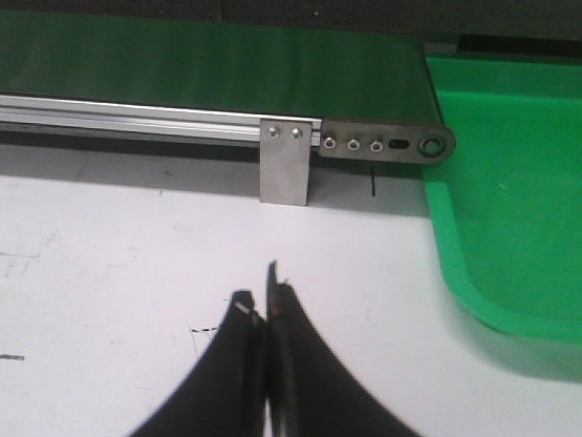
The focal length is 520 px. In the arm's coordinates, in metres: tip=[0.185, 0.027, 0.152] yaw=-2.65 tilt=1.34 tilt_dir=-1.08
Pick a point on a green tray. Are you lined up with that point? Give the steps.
Green tray: at (520, 208)
Spot straight below the gripper: below the image
Offset right in the image ≈ 0.180 m
Offset up in the image ≈ 0.212 m
Image right, in the arm's axes = (cos(yaw), sin(yaw)) = (cos(-2.65), sin(-2.65)) = (-0.882, -0.472)
Image up, in the arm's axes = (-sin(yaw), cos(yaw)) = (0.472, -0.882)
Move = offset right × image right + offset up × image up = 0.180 × (-0.882, -0.472) + 0.212 × (0.472, -0.882) = (-0.059, -0.272) m
Goal = tip + move = (0.185, 0.027) + (-0.059, -0.272) = (0.126, -0.245) m
Distance to move = √((-0.059)² + (-0.272)²) = 0.278 m
Lined up (within 0.02 m)? 0.278 ≥ 0.02, so no
